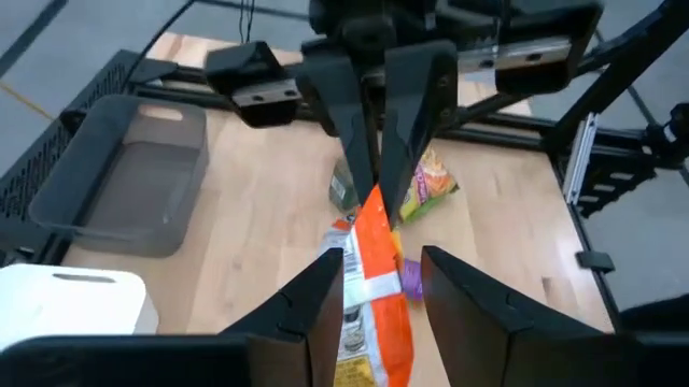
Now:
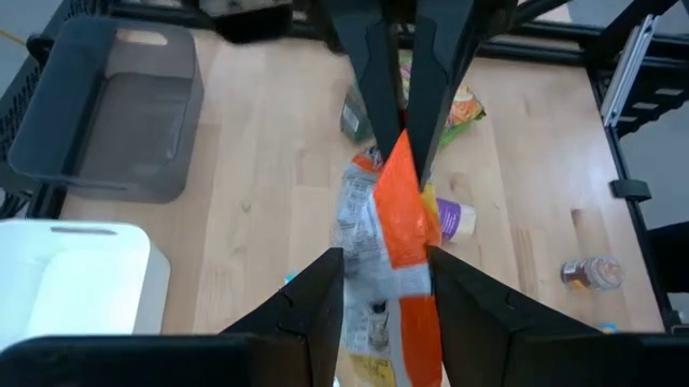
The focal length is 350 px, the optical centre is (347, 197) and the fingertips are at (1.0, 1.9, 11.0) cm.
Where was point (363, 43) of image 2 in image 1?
[349, 124]
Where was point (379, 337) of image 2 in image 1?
[354, 339]
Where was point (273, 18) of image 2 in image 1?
[286, 109]
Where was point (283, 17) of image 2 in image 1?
[293, 109]
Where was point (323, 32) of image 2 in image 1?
[320, 117]
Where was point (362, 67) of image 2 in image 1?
[347, 142]
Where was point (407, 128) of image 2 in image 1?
[379, 183]
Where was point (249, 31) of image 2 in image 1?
[265, 118]
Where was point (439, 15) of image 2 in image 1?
[400, 106]
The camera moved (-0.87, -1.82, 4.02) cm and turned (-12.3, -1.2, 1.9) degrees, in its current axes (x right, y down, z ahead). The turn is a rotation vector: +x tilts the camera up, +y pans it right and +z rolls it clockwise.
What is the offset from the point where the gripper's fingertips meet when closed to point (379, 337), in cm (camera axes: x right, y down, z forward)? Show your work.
Same point in image 1: (354, 339)
Lens distortion: small
Corrected for the turn = (354, 339) rotated by (12.3, 1.2, -1.9) degrees = (364, 257)
Parallax in y = 257 - 337 = -80 px
Pixels from centre = 257 - 197 = 60 px
Depth = (focal length * move down - pixels from centre * move ahead) / parallax = (350 * (-1.82) - 60 * 4.02) / (-80) = (-637 - 241.2) / (-80) = -878.2 / (-80) = 11.0 cm
Right of the camera = (x - centre x) * depth / focal length = (379 - 347) * 11.0 / 350 = 1.0 cm
Down from the camera = (y - centre y) * depth / focal length = (337 - 197) * 11.0 / 350 = 4.4 cm
Offset = (right, down, depth) - fingertips = (1.0, 4.4, 11.0) - (1.0, 1.9, 11.0) = (0.0, 2.5, 0.0) cm
Between the fingers? no
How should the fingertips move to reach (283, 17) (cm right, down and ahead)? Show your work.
Same point in image 1: (293, 109)
Lens distortion: small
Corrected for the turn = (293, 109) rotated by (12.3, 1.2, -1.9) degrees = (292, 26)
Parallax in x = 292 - 283 = 9 px, too small to triangulate
Estimated depth: about 16.5 cm
Right of the camera = (x - centre x) * depth / focal length = (283 - 347) * 16.5 / 350 = -3.0 cm
Down from the camera = (y - centre y) * depth / focal length = (17 - 197) * 16.5 / 350 = -8.5 cm
Offset = (right, down, depth) - fingertips = (-3.0, -8.5, 16.5) - (1.0, 1.9, 11.0) = (-4.0, -10.4, 5.5) cm
Between the fingers? no
